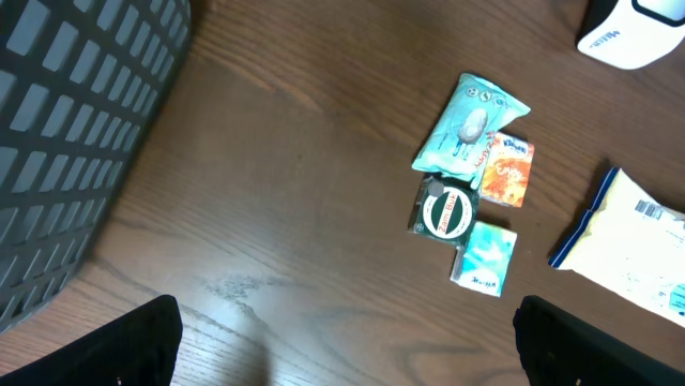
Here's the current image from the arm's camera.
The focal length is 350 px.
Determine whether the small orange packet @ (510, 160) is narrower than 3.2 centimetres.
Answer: no
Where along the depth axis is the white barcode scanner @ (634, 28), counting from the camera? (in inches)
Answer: 14.8 inches
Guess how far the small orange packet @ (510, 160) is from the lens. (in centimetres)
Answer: 38.0 centimetres
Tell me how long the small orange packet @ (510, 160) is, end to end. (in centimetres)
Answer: 7.5 centimetres
